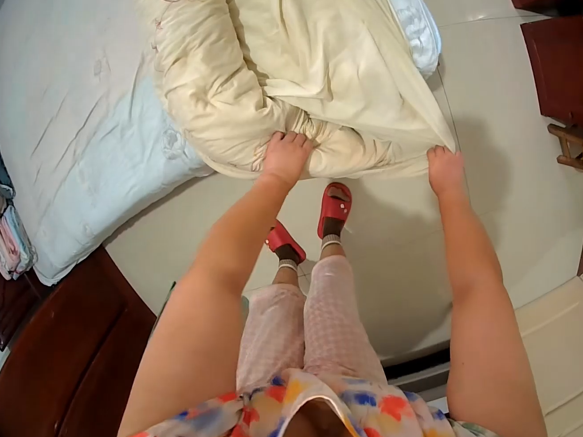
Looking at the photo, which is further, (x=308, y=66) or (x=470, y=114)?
(x=470, y=114)

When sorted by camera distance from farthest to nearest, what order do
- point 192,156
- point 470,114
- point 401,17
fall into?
point 470,114, point 192,156, point 401,17

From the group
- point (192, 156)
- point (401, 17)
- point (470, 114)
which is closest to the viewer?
point (401, 17)

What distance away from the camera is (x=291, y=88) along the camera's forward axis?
0.462 m

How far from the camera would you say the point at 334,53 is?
0.426 m

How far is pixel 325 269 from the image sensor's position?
2.598 ft

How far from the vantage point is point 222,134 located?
0.450 metres

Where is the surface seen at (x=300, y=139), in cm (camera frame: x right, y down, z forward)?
(1.4, -15.6, 52.8)

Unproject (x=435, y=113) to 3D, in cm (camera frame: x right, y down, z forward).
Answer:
(27.9, -21.3, 45.7)

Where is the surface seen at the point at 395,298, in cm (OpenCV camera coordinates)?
(52.4, 42.3, 129.6)

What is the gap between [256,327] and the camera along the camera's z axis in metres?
0.700

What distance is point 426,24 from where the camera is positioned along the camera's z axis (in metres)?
0.400

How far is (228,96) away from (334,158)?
0.266 m

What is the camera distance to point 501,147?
2.700 ft

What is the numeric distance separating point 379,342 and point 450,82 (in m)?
1.459

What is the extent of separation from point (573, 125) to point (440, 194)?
1.014 m

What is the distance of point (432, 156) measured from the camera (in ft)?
1.696

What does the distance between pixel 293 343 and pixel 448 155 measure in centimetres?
58.5

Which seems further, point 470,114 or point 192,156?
point 470,114

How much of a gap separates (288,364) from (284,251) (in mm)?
608

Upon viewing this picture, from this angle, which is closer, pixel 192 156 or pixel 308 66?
pixel 308 66

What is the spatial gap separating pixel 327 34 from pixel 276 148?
9.32 inches

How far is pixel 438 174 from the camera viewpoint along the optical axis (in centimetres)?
48.7
